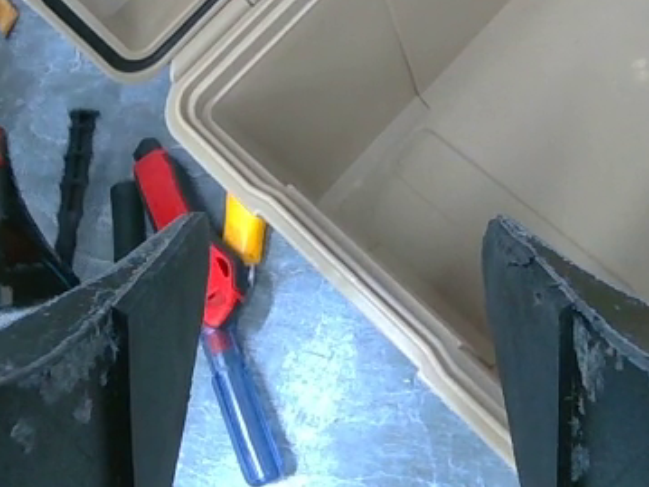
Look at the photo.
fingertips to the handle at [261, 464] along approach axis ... 33mm
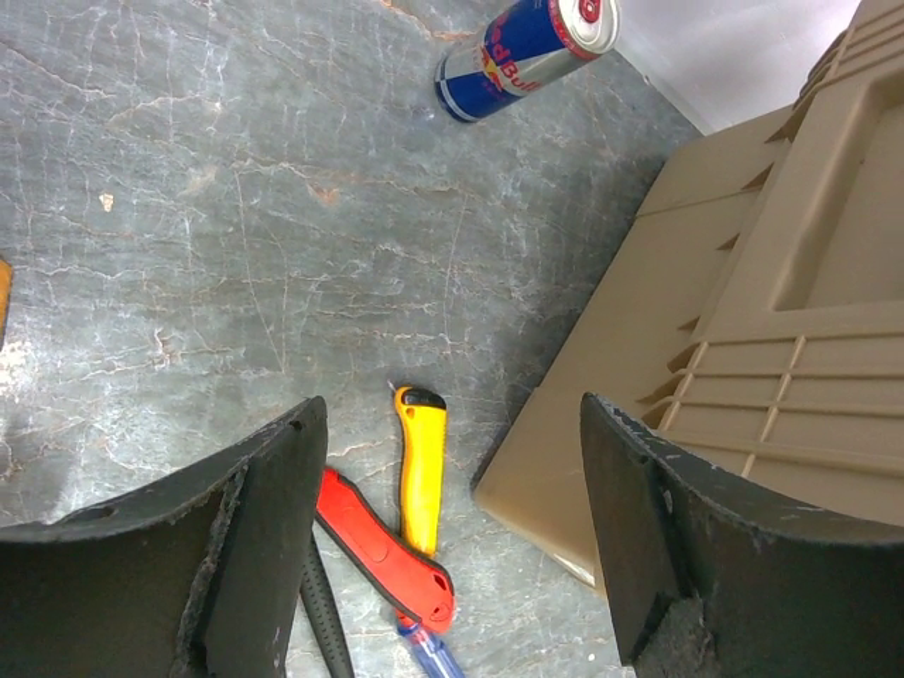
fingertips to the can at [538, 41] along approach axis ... 259mm
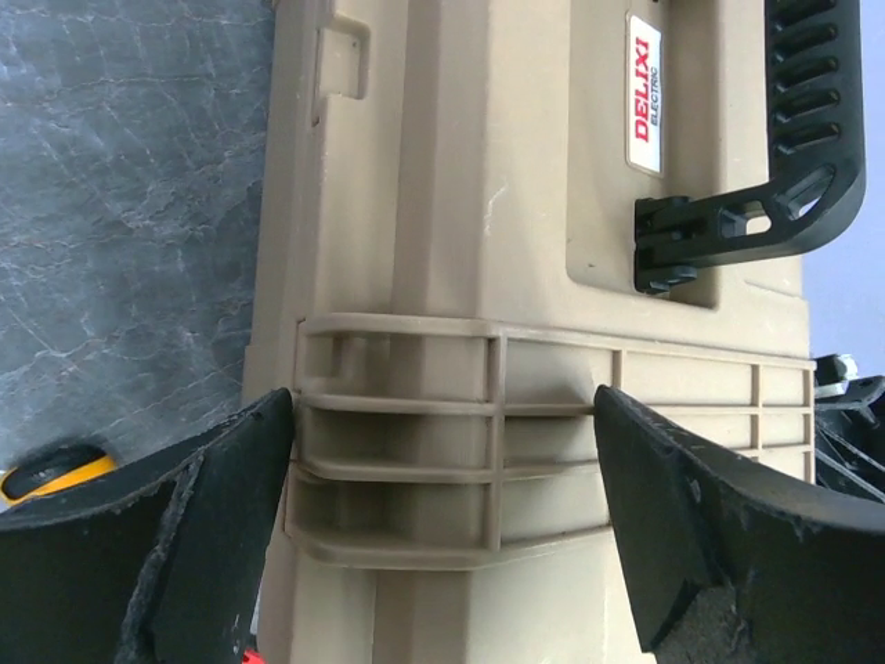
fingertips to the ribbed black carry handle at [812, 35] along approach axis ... 103mm
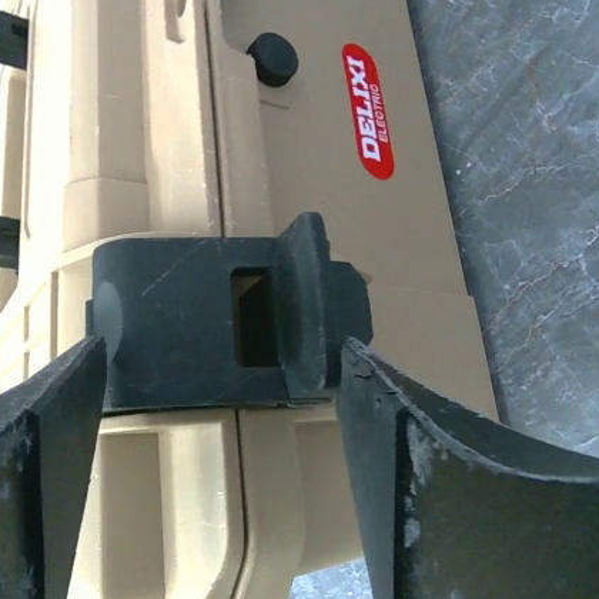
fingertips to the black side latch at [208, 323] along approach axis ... 10mm
